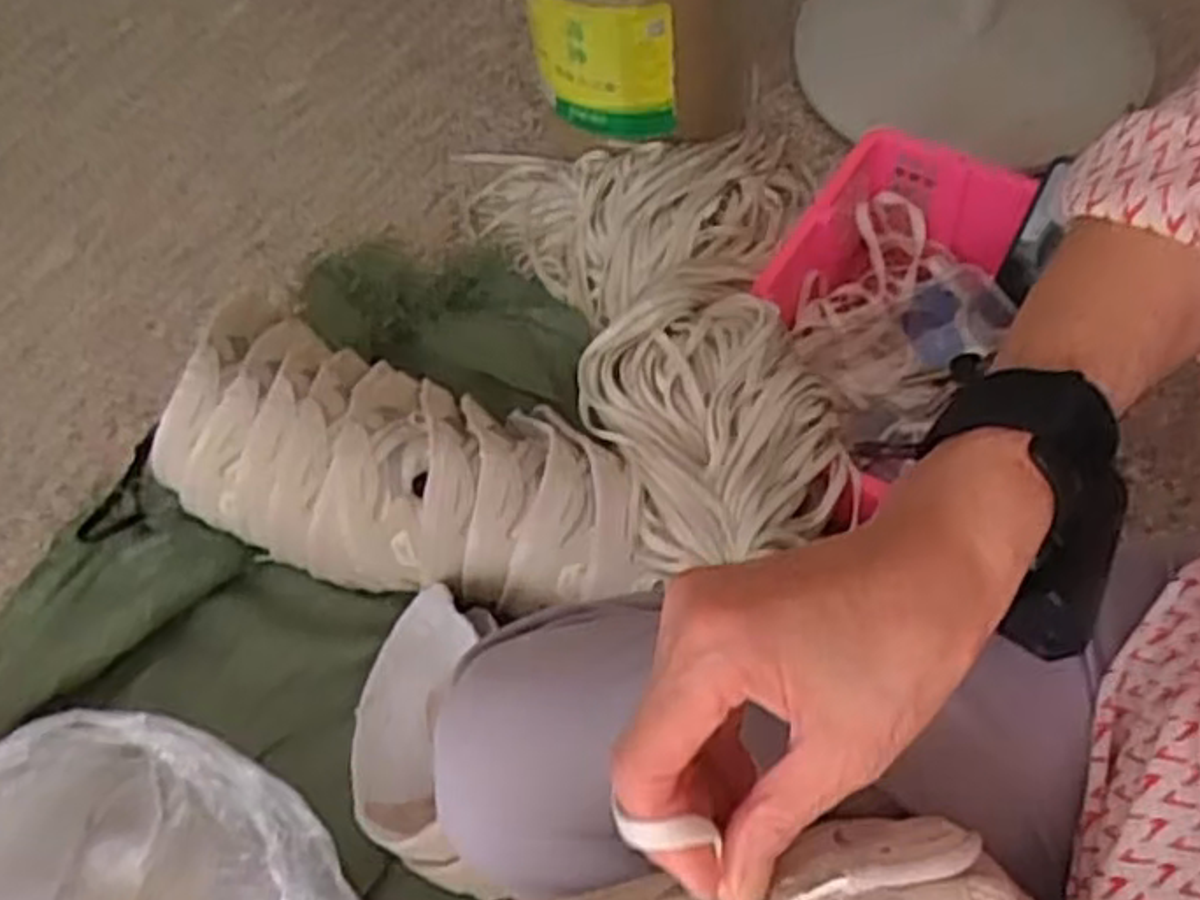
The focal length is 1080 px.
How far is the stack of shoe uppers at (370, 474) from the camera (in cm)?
85.0
